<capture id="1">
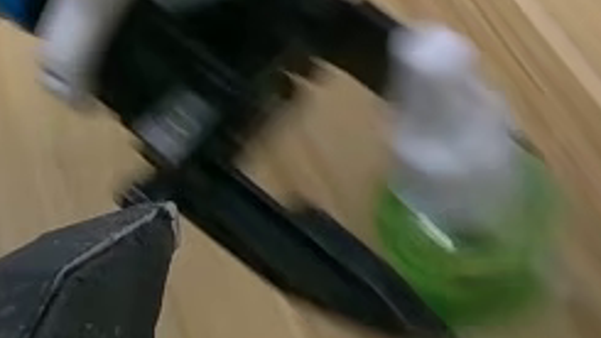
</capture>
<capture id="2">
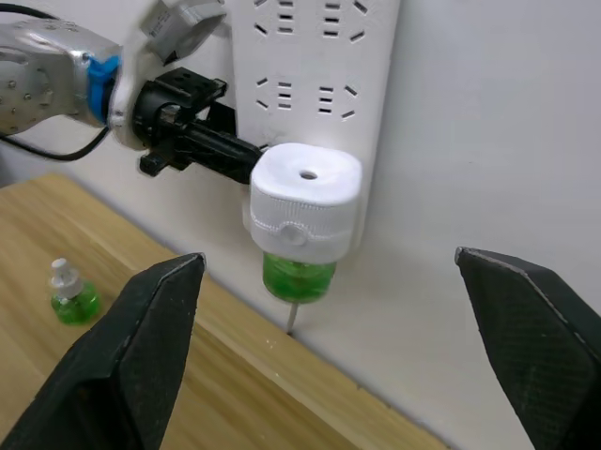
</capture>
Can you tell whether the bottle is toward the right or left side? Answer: left
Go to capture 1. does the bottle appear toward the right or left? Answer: right
